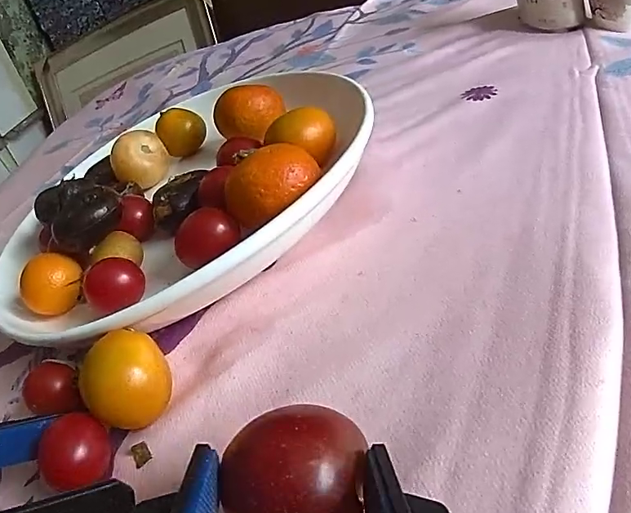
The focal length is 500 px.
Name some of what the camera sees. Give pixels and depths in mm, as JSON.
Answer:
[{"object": "dark red round fruit", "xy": [293, 481], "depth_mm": 105}, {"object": "white plate", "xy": [343, 166], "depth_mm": 217}, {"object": "larger red tomato", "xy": [74, 448], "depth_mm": 162}, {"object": "orange-yellow tomato", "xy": [125, 376], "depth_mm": 175}, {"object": "small red tomato", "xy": [49, 385], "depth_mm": 195}]

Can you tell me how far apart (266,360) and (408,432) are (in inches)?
2.69

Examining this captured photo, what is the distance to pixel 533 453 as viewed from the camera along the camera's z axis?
5.06 inches

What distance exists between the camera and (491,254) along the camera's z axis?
20.0 centimetres

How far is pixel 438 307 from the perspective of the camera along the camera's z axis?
0.616 ft

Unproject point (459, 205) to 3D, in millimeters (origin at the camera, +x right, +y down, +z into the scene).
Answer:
(68, -25, 232)

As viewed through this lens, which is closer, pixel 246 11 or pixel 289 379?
pixel 289 379

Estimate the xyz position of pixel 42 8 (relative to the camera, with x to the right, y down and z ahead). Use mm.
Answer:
(-898, -885, 1384)

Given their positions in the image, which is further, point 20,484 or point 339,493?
point 20,484

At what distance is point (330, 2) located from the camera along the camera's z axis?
1.155 meters

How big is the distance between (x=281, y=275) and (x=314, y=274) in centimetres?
1.6

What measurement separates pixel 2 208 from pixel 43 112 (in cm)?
125.1

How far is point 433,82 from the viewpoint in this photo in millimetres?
356

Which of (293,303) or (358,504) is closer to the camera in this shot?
(358,504)

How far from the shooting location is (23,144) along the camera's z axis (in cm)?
142.7

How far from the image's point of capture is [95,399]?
172 millimetres

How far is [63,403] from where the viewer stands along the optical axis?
0.193 metres

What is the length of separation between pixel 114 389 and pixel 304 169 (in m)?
0.122
